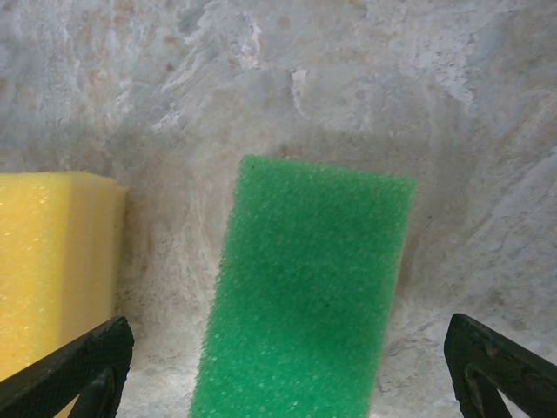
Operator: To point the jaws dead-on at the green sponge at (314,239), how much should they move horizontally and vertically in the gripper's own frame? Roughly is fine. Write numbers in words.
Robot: one centimetre right, one centimetre up
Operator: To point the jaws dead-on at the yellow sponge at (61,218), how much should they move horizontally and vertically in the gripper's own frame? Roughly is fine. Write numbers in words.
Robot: nine centimetres left, one centimetre up
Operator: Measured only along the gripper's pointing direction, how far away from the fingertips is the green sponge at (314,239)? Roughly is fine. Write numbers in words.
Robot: four centimetres
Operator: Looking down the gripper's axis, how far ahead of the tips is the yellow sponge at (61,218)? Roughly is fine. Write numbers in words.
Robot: five centimetres
